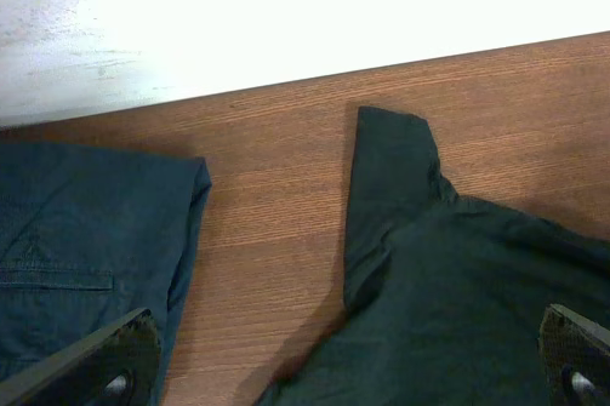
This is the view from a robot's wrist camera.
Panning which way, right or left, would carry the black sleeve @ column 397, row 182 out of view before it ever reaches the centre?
Left
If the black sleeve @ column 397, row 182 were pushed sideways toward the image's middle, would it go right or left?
Left
